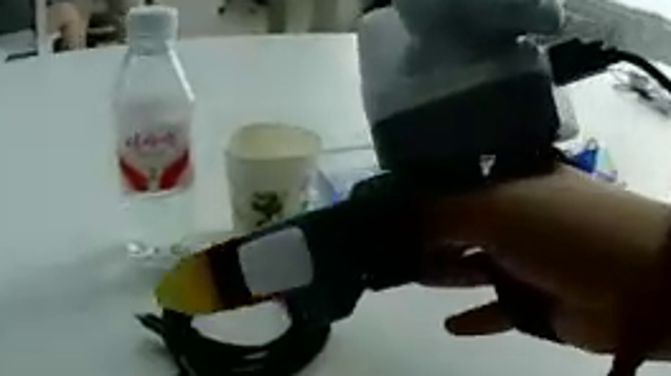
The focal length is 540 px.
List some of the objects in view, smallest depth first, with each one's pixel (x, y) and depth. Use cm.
- clear plastic water bottle: [153, 95], 29.8 cm
- paper cup: [270, 168], 34.7 cm

